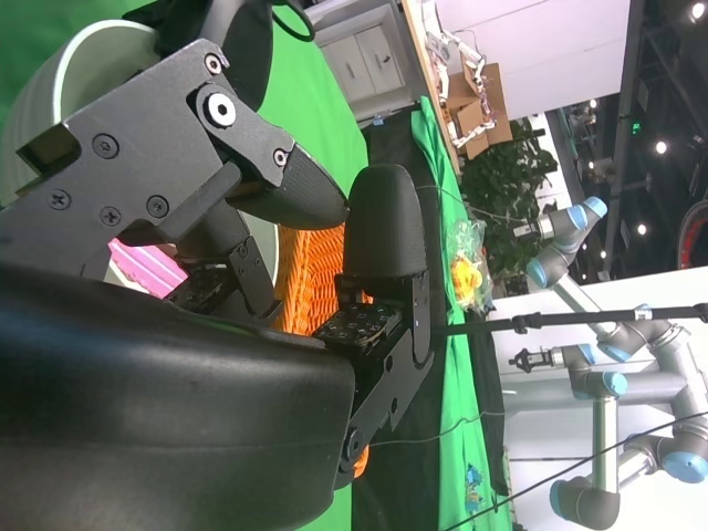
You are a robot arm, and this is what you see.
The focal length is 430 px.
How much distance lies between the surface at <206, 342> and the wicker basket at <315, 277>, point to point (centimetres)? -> about 51.0 cm
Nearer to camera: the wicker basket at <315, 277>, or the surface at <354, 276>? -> the surface at <354, 276>
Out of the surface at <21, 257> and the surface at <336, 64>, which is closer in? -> the surface at <21, 257>
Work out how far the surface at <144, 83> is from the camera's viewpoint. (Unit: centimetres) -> about 9.0 cm
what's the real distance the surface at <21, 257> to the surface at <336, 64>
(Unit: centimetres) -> about 226.7 cm
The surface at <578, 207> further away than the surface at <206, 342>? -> yes
